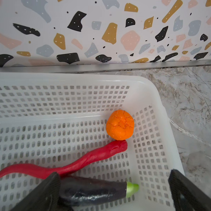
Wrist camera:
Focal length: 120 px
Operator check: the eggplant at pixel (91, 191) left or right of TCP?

left

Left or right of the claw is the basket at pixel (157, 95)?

right

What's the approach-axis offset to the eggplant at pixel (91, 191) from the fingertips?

about 6.3 cm

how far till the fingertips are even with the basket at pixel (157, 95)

about 14.9 cm

